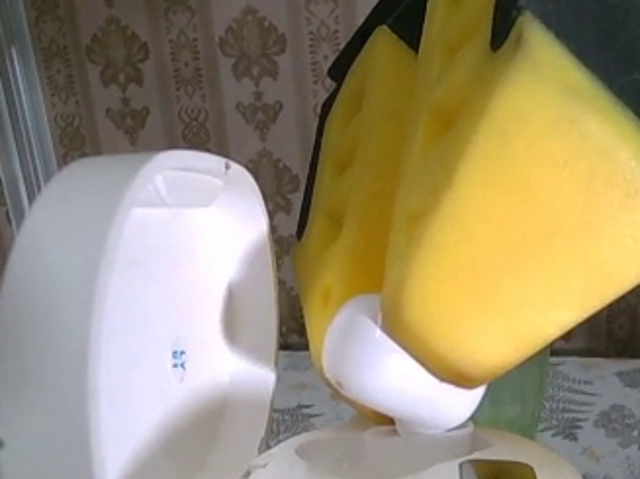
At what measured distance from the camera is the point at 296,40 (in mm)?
742

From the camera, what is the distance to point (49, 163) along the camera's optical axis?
0.84 metres

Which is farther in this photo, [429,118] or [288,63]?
[288,63]

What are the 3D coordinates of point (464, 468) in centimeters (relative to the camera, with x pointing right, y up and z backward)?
(1.6, -2.5, -8.1)

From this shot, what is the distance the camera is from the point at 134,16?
779mm

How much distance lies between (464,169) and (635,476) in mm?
498

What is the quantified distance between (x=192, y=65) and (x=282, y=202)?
0.16m

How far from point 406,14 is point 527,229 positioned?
62mm

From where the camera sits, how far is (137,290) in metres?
0.07

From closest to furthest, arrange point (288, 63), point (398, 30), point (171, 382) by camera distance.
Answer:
point (171, 382) < point (398, 30) < point (288, 63)

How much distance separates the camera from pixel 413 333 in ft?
0.28

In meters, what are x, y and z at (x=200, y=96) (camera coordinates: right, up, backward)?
(-0.116, 0.140, -0.784)

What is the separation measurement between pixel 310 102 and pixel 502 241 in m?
0.69

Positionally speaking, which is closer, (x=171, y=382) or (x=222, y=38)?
(x=171, y=382)

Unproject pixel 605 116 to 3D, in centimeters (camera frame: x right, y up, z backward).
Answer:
(3.1, 1.3, -8.0)

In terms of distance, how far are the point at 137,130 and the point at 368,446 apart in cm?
76.0

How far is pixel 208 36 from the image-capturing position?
2.508ft

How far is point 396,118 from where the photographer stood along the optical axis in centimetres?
11.9

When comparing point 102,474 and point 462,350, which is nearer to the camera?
point 102,474

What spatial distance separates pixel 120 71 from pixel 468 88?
757 millimetres

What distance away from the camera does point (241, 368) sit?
9.7 centimetres

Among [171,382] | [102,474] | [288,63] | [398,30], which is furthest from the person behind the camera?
[288,63]

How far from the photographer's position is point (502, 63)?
0.08 m
